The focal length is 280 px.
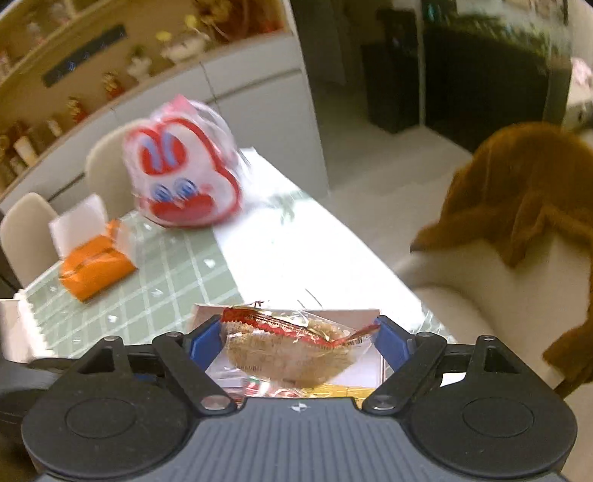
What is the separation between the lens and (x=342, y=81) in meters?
2.465

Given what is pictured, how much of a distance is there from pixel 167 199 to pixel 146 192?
0.044 metres

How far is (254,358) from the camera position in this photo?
121 mm

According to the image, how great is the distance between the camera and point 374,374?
25.7cm

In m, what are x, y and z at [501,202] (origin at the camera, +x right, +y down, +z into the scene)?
(0.390, -0.078, 0.435)

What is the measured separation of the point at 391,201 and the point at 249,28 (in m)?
1.236

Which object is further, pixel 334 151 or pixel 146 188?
pixel 334 151

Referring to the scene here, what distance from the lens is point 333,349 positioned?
12.0cm

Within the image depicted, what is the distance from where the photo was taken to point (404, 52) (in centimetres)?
161.4

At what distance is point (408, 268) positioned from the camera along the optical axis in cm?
67.8

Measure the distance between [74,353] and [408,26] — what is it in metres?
2.329

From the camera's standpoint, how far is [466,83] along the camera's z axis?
4.618ft

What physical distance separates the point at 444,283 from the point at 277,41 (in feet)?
3.813

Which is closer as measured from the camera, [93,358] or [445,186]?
[93,358]

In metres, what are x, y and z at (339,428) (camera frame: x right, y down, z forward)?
(0.009, 0.037, 0.047)

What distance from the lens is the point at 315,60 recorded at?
8.246 feet

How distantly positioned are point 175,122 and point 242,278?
25.1 cm

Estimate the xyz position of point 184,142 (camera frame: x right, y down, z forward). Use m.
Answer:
(-0.167, -0.148, 0.382)

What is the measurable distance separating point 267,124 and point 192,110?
96.0cm

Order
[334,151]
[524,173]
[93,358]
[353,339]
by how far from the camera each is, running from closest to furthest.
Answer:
[93,358] < [353,339] < [524,173] < [334,151]

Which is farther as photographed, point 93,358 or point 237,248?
point 237,248

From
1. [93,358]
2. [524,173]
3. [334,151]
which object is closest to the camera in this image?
[93,358]

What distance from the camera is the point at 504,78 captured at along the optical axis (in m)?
1.105
